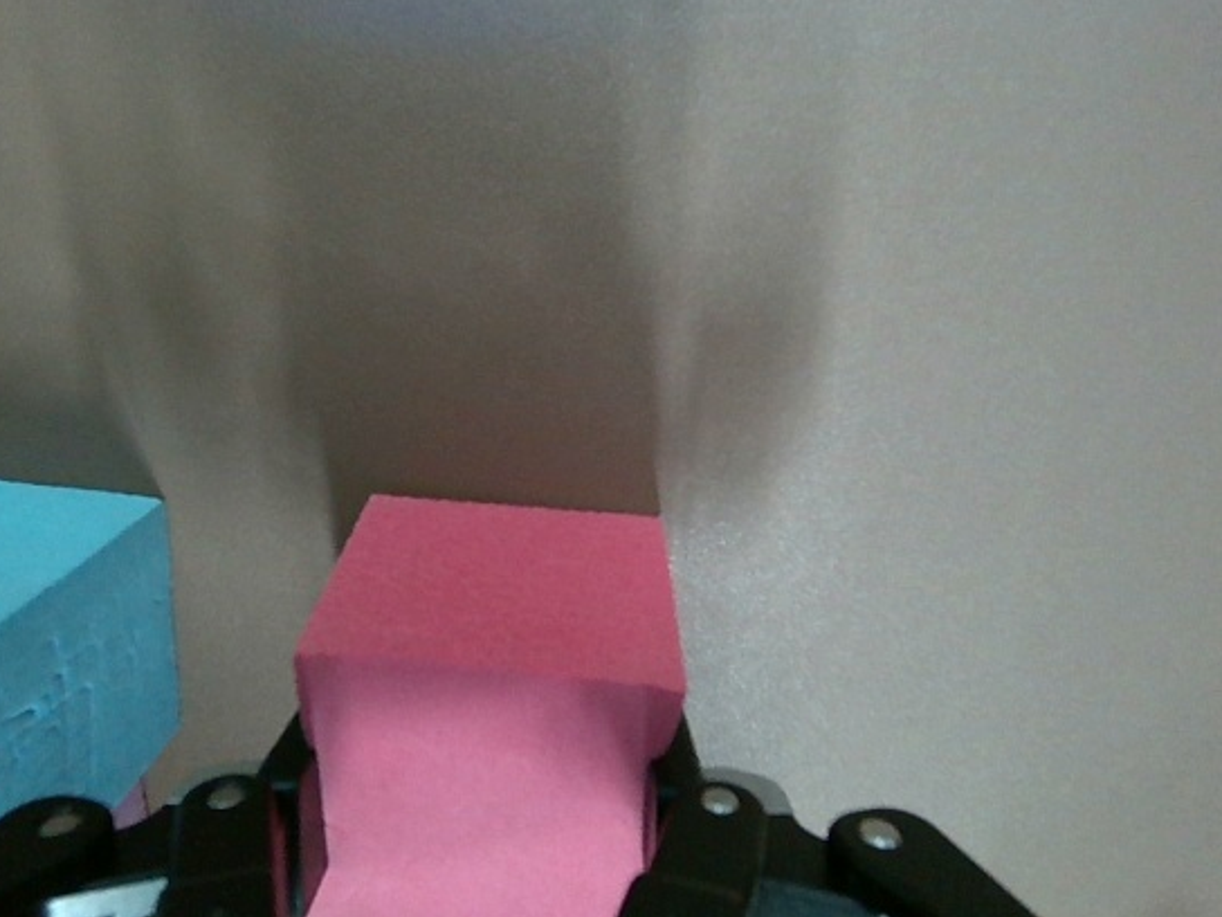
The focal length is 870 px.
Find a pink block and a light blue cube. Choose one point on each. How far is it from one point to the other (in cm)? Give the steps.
Pink block: at (490, 661), depth: about 12.5 cm
Light blue cube: at (1, 673), depth: about 13.9 cm
Gap across the image: about 8.0 cm
Depth gap = 13.9 - 12.5 = 1.4 cm
Straight-line distance = sqrt(gap across the image^2 + depth gap^2) = sqrt(8.0^2 + 1.4^2) = 8.1 cm
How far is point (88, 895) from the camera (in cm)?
10.3
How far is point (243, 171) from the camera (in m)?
0.16
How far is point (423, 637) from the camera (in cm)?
12.9
